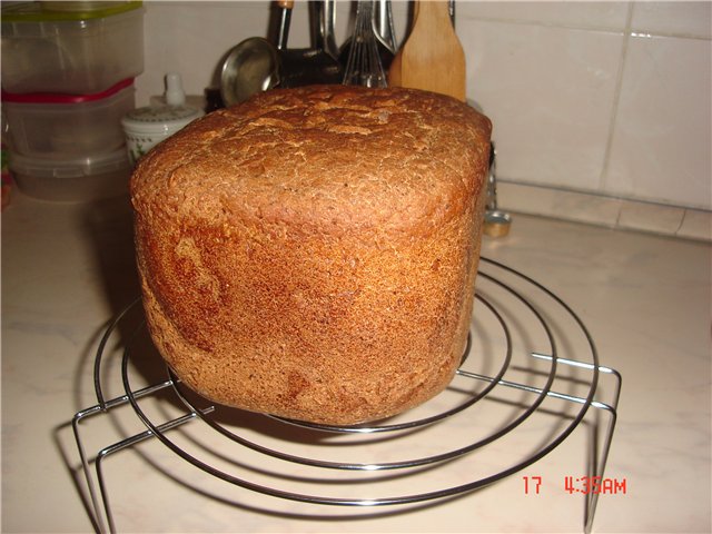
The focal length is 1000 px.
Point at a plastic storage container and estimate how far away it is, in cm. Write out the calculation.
Location: (72, 177)
Edge pixels: (13, 177), (129, 176)
Size in pixels = sqrt((129 - 13)^2 + (177 - 176)^2) = 116 px
Real size: about 9.0 cm
Distance from the camera = focal length * real size / size in pixels = 1000 * 9.0 / 116 = 77.6 cm
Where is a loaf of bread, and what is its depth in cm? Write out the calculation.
Location: (315, 249)
Edge pixels: (151, 329), (485, 166)
Size in pixels = sqrt((485 - 151)^2 + (329 - 166)^2) = 372 px
Real size: about 16.9 cm
Distance from the camera = focal length * real size / size in pixels = 1000 * 16.9 / 372 = 45.4 cm
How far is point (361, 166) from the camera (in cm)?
44.4
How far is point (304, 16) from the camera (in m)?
0.736
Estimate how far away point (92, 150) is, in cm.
77.8
